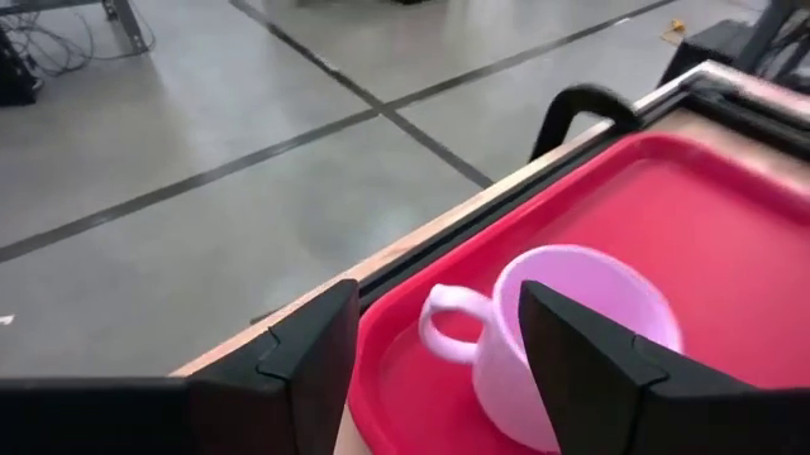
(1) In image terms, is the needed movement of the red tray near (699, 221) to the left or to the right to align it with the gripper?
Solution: left
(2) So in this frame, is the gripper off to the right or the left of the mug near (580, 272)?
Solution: left
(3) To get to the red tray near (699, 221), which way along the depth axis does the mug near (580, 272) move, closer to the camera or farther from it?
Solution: farther
